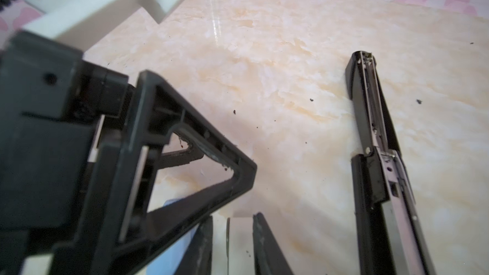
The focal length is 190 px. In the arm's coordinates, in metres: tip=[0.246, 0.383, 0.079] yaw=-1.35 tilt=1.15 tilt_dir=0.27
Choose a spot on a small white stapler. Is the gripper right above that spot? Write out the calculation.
Small white stapler: pixel (239, 238)
Where the gripper would land: (235, 236)
Gap right in the image: about 0.002 m
Gap up in the image: about 0.000 m
Image right, in the arm's axes = (cos(yaw), sin(yaw)) = (cos(-1.35), sin(-1.35)) = (0.219, -0.976)
Image up, in the arm's axes = (-sin(yaw), cos(yaw)) = (0.976, 0.219)
Move = gap right * image right + gap up * image up = 0.002 * (0.219, -0.976) + 0.000 * (0.976, 0.219) = (0.000, -0.002) m
New position = tip + move = (0.246, 0.383) + (0.000, -0.002) = (0.246, 0.381) m
Distance to move = sqrt(0.000^2 + (-0.002)^2) = 0.002 m
Lined up (within 0.02 m)? 0.002 < 0.02, so yes
